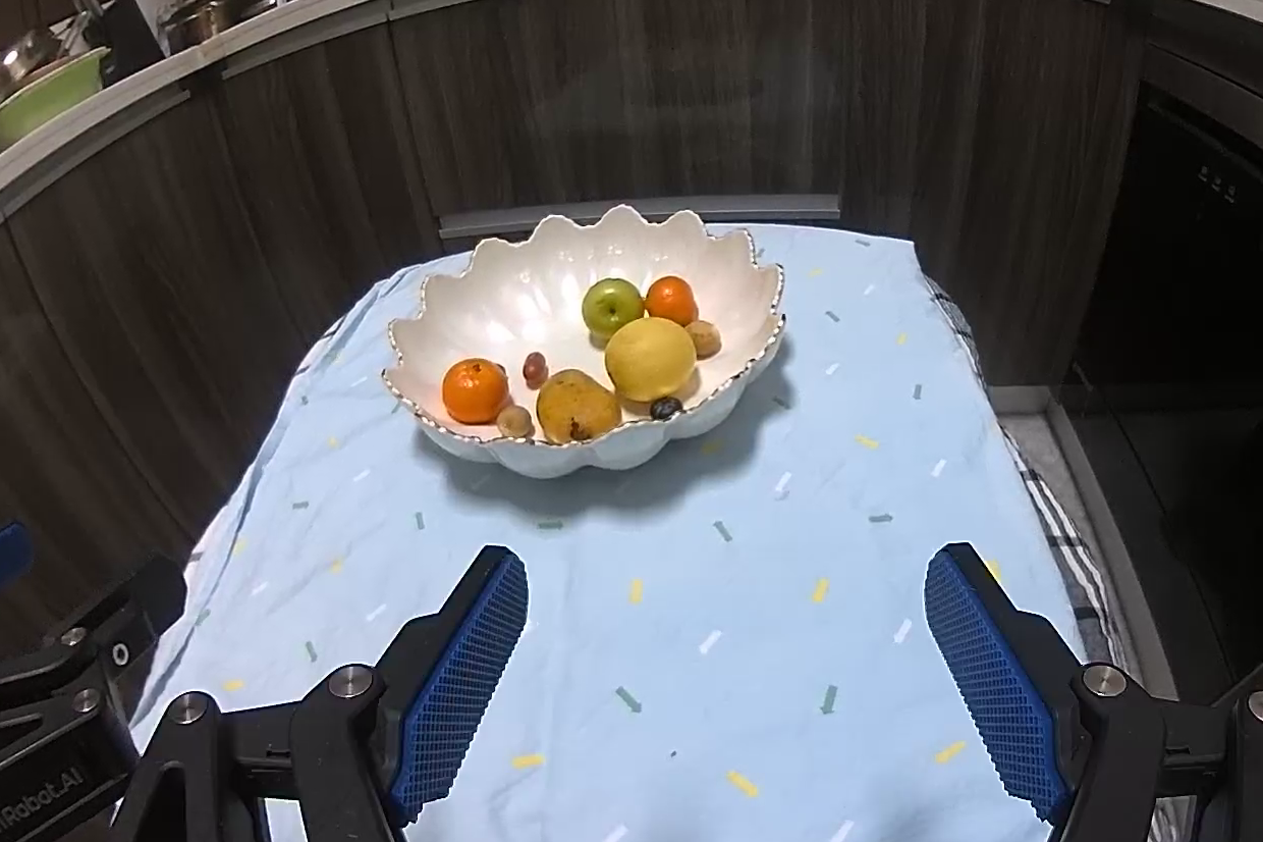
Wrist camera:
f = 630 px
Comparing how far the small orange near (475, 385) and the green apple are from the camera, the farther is the green apple.
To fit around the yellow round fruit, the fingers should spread fifty-nine millimetres.
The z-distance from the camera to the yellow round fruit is four hundred four millimetres.
